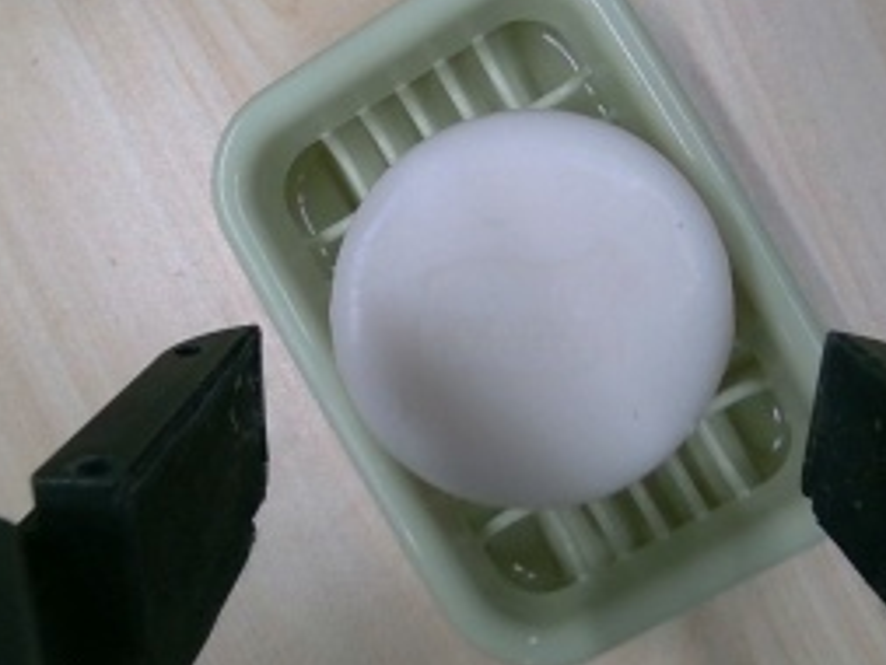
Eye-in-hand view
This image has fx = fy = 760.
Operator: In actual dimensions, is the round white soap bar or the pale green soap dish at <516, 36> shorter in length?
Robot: the round white soap bar
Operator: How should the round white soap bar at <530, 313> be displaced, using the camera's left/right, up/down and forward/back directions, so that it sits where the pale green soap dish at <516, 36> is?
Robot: 0.1 cm left; 5.1 cm up; 2.2 cm forward
